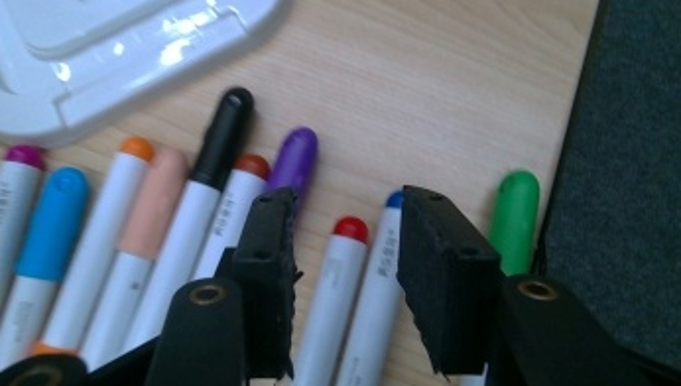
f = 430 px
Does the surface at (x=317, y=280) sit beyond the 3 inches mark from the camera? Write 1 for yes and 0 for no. 1
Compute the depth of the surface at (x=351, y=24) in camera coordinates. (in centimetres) Its depth is about 20.9 centimetres.
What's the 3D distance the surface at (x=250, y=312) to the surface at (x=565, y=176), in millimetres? They're about 912 millimetres apart.
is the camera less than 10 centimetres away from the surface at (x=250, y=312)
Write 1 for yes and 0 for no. 1
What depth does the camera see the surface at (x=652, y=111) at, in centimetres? About 89.6 centimetres from the camera.
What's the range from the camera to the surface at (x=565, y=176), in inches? About 34.0 inches from the camera.
